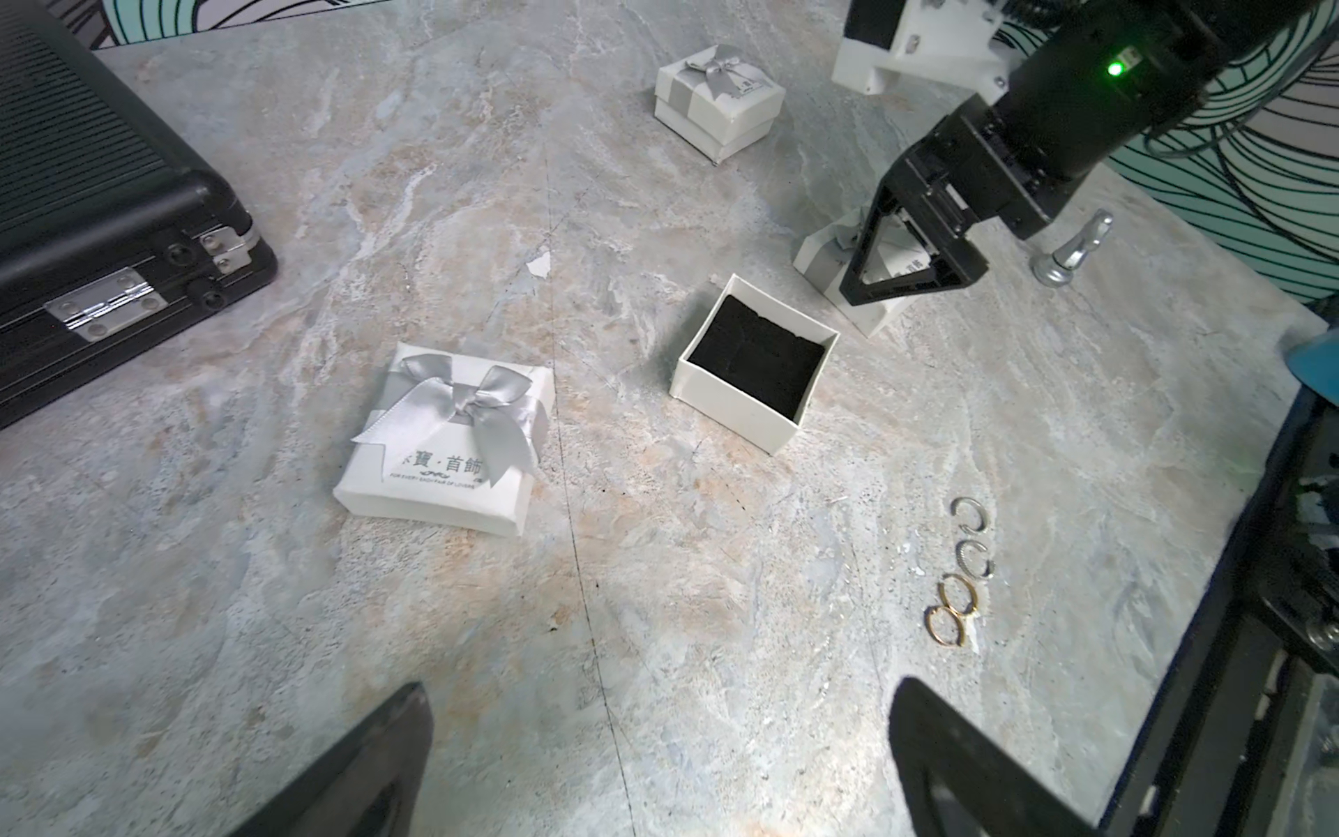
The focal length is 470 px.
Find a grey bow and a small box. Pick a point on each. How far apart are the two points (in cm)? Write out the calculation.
Grey bow: at (509, 416), depth: about 21.2 cm
Small box: at (778, 370), depth: about 27.7 cm
Gap in the image plane: about 14.0 cm
Depth gap = 27.7 - 21.2 = 6.5 cm
Total distance = sqrt(gap in the image plane^2 + depth gap^2) = sqrt(14.0^2 + 6.5^2) = 15.4 cm
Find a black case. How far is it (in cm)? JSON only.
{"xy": [132, 248], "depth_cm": 20.9}
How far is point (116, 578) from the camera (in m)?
0.199
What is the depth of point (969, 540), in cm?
26.5
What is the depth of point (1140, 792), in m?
0.223
